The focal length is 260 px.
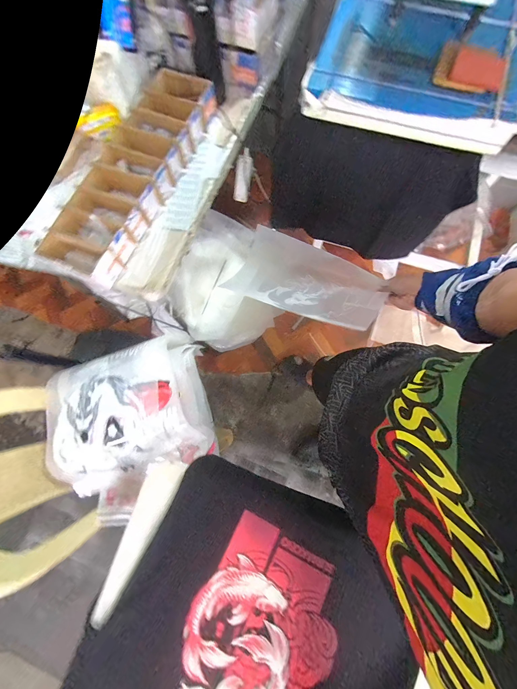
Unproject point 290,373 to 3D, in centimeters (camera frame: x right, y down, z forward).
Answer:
(16.4, 14.7, 131.4)

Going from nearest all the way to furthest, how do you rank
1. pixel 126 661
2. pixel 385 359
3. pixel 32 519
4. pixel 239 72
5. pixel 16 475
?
pixel 385 359
pixel 126 661
pixel 16 475
pixel 239 72
pixel 32 519

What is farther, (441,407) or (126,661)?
(126,661)

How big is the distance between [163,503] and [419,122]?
915mm

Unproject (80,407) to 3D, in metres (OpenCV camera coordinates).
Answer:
(-0.478, 0.169, 0.692)

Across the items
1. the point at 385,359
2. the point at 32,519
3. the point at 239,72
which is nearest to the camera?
the point at 385,359

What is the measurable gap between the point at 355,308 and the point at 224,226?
2.453ft

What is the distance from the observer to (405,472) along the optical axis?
0.25m

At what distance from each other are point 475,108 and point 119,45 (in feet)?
2.97

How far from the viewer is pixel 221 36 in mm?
692

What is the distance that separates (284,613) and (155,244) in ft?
2.74

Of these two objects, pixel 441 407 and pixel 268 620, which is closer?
pixel 441 407

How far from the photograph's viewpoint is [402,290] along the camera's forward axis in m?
0.59

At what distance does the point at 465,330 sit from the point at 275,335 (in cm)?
105.3

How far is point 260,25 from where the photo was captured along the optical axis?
2.307 ft

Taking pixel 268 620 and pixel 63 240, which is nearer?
pixel 268 620

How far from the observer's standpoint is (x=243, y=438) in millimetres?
1295

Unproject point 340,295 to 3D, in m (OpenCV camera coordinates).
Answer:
(0.213, -0.126, 0.671)

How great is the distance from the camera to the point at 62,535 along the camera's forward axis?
0.65 metres

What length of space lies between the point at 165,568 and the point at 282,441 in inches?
34.72

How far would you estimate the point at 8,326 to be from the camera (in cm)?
151.7

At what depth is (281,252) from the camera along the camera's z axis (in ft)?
2.59

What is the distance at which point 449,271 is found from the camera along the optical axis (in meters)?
0.45
